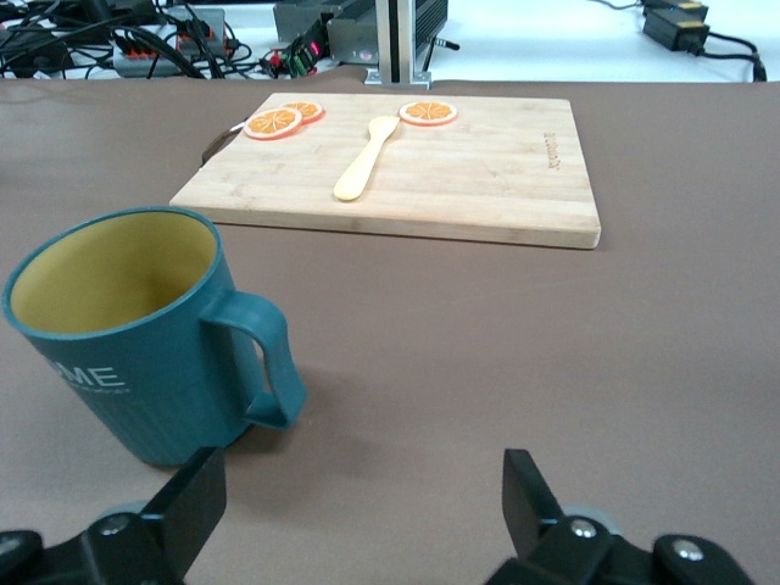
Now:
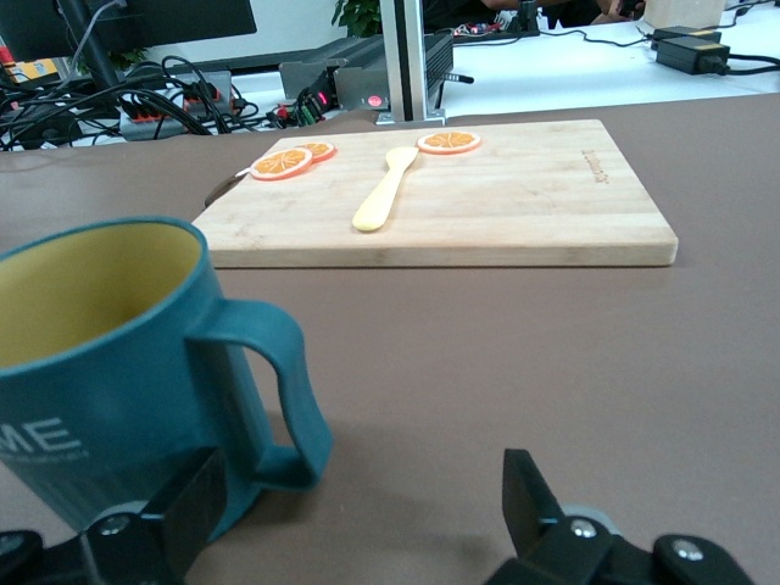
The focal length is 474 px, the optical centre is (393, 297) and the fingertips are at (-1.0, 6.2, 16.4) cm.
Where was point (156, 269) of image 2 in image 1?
[177, 252]
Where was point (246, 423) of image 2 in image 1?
[242, 376]
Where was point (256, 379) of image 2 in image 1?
[250, 344]
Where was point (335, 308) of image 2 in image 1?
[314, 268]
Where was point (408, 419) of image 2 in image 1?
[368, 369]
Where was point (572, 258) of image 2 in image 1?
[513, 237]
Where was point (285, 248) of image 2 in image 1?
[274, 210]
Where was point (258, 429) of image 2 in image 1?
[251, 380]
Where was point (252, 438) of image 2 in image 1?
[246, 386]
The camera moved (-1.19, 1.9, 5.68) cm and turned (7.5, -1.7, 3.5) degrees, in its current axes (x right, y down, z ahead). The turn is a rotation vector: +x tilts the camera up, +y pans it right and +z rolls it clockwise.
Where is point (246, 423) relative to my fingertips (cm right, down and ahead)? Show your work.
Same point in image 1: (242, 376)
Lens distortion: too large to triangulate
Depth by eye ≈ 15.5 cm
Right of the camera = (x - centre x) × depth / focal length = (246 - 393) × 15.5 / 474 = -4.8 cm
Down from the camera = (y - centre y) × depth / focal length = (423 - 297) × 15.5 / 474 = 4.1 cm
From the fingertips = (right, down, depth) - fingertips = (-4.8, 4.1, 15.5) - (-1.0, 6.2, 16.4) = (-3.8, -2.1, -0.9) cm
Would the fingertips close on that exact spot? no
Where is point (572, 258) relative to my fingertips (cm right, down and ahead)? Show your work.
Same point in image 1: (513, 237)
Lens distortion: small
With the camera's turn undone = (513, 237) rotated by (-7.5, 1.7, -3.5) degrees = (525, 291)
Shift in x = 525 - 572 = -47 px
Pixels from centre = 525 - 393 = 132 px
Depth = (focal length × move right - pixels from centre × move ahead) / shift = (474 × (-1.19) - 132 × 5.68) / (-47) = (-564.06 - 749.76) / (-47) = -1313.82 / (-47) = 28.0 cm
Right of the camera = (x - centre x) × depth / focal length = (572 - 393) × 28.0 / 474 = 10.6 cm
Down from the camera = (y - centre y) × depth / focal length = (258 - 297) × 28.0 / 474 = -2.3 cm
From the fingertips = (right, down, depth) - fingertips = (10.6, -2.3, 28.0) - (-1.0, 6.2, 16.4) = (11.6, -8.5, 11.6) cm
Would the fingertips close on that exact spot? no
